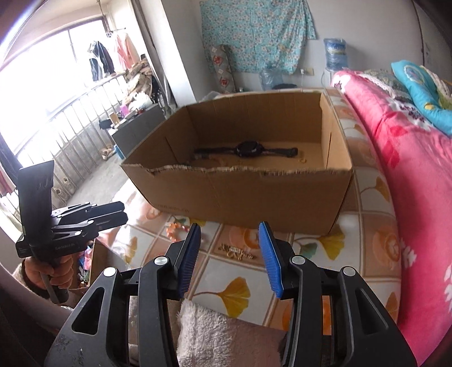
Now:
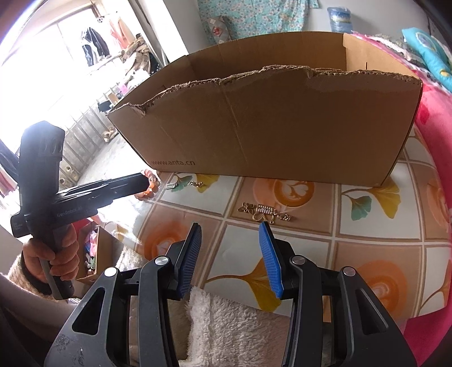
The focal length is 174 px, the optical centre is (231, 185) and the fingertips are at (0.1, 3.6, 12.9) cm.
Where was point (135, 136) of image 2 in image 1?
[143, 186]
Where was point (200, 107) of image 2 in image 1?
[193, 182]
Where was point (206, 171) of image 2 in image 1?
[197, 216]
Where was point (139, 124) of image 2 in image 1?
[148, 181]
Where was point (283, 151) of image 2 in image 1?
[249, 213]
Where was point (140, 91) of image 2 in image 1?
[147, 144]
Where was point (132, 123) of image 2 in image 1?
[142, 178]
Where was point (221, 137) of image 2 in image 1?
[207, 200]
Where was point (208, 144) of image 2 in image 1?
[199, 202]
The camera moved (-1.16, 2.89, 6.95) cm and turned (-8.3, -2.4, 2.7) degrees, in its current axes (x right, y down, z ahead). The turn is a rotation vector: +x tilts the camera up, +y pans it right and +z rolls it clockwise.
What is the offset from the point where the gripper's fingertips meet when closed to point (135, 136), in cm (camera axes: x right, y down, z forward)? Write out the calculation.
Match in image 1: (143, 186)
Lens distortion: too large to triangulate
Depth ≈ 17.7 cm
Right of the camera ≈ -11.3 cm
Down from the camera ≈ -5.8 cm
From the fingertips = (right, down, depth) - fingertips = (-11.3, -5.8, 17.7) - (0.1, 3.6, 12.9) = (-11.4, -9.4, 4.8) cm
Between the fingers? no
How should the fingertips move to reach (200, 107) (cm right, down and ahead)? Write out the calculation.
Match in image 1: (193, 182)
Lens distortion: too large to triangulate
Depth ≈ 11.9 cm
Right of the camera ≈ -2.3 cm
Down from the camera ≈ -5.8 cm
From the fingertips = (right, down, depth) - fingertips = (-2.3, -5.8, 11.9) - (0.1, 3.6, 12.9) = (-2.4, -9.4, -1.0) cm
Between the fingers? no
